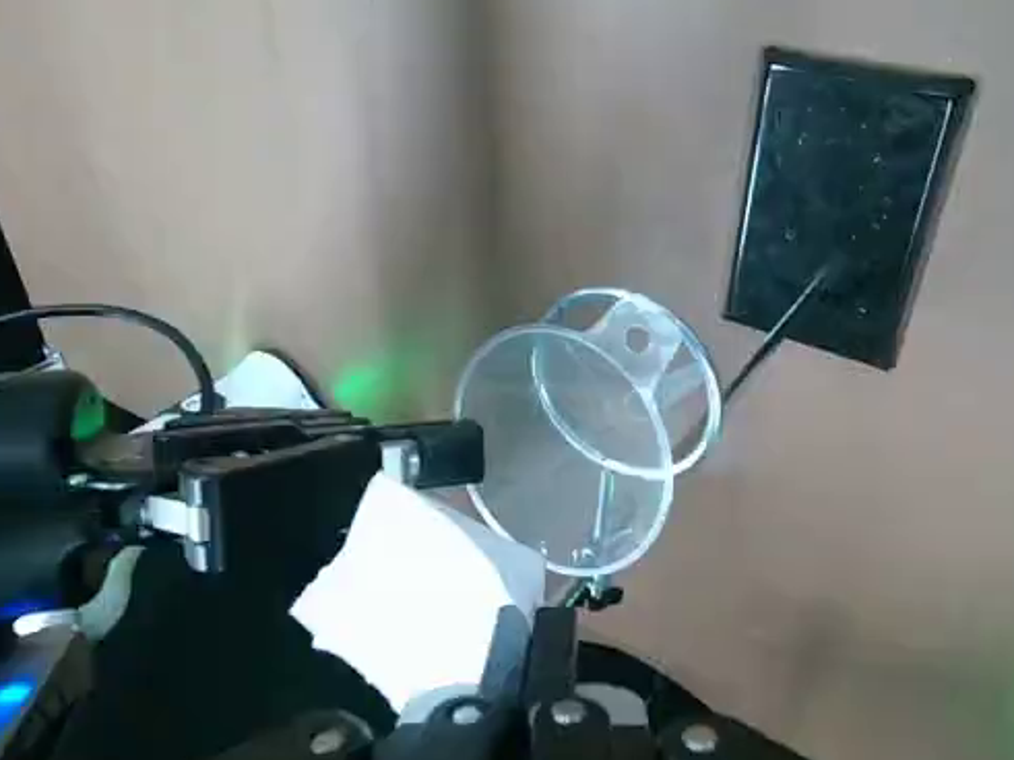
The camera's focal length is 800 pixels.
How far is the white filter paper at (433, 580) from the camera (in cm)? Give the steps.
Real size ≈ 4.0 cm
Endpoints: (368, 683), (472, 519)
Size in pixels = √((472 - 368)² + (683 - 519)²) = 194 px
Depth = focal length × real size / size in pixels = 800 × 4.0 / 194 = 16.5 cm
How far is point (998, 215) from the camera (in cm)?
50.9
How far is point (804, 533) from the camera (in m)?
0.705
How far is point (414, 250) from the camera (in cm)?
80.4
